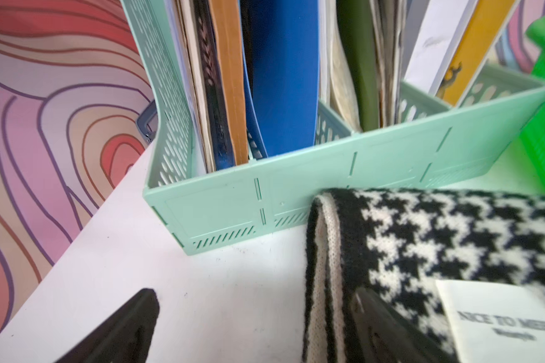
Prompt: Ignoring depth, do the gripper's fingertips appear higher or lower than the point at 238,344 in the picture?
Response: higher

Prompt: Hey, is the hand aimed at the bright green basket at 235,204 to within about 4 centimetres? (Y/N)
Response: Y

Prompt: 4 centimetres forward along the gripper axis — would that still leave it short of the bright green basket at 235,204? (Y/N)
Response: Y

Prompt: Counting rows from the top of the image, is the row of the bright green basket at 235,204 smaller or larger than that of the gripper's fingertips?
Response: smaller

